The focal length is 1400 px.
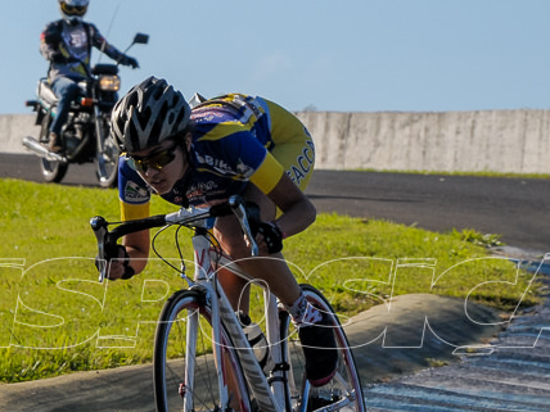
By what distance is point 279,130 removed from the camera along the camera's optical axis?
705 centimetres

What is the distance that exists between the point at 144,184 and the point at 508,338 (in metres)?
5.84

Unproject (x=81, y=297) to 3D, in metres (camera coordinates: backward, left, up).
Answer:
(-11.73, 1.63, -0.77)

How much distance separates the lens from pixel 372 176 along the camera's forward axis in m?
24.4

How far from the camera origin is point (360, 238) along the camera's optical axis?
1458 cm

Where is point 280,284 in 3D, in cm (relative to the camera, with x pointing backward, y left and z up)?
(-634, -3, -35)

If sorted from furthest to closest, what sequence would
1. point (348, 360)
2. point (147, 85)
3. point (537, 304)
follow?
point (537, 304), point (348, 360), point (147, 85)

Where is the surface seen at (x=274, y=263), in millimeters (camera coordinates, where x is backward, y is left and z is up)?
(-6237, 3, -257)

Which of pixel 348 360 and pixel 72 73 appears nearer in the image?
pixel 348 360

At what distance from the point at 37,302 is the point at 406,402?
11.9 ft

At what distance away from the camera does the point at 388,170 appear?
30.4 meters

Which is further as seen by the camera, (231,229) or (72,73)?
(72,73)

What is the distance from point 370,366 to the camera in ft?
33.0

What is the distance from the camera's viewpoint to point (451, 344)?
11.0 m

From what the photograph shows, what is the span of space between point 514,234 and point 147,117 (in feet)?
36.8

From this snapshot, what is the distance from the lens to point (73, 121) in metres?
19.2

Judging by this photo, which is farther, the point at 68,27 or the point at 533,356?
the point at 68,27

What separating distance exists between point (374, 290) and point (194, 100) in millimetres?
5596

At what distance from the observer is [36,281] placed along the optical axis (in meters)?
12.6

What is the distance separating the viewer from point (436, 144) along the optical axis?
3024 cm

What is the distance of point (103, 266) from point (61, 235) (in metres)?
9.52

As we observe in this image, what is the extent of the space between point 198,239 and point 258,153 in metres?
0.46

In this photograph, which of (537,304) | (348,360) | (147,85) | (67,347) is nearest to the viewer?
(147,85)
